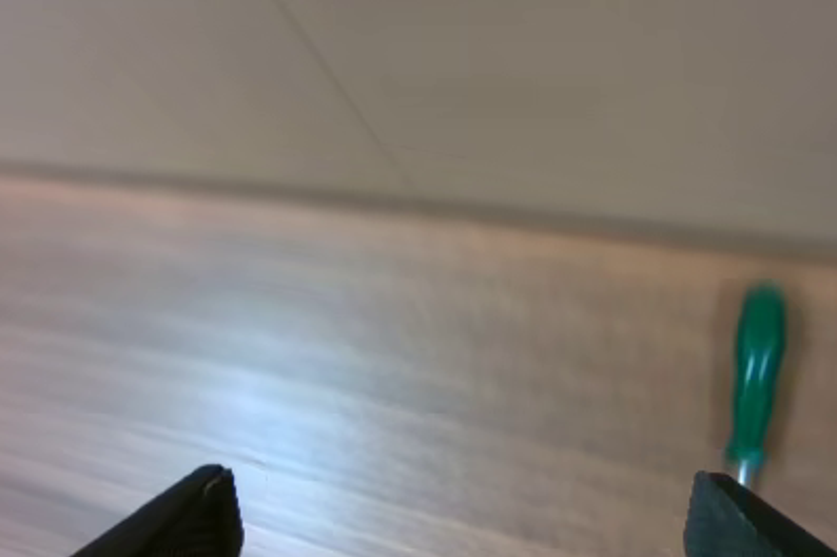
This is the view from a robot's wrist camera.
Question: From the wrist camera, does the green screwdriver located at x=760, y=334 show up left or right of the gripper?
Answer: Right

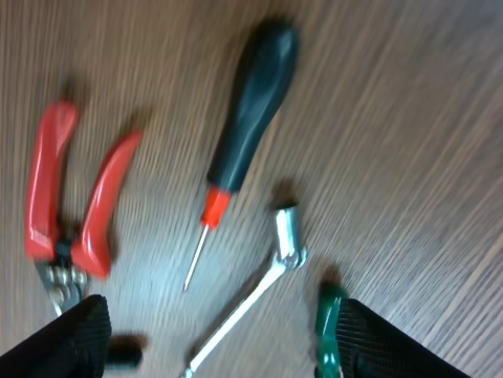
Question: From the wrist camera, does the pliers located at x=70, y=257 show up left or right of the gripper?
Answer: Left

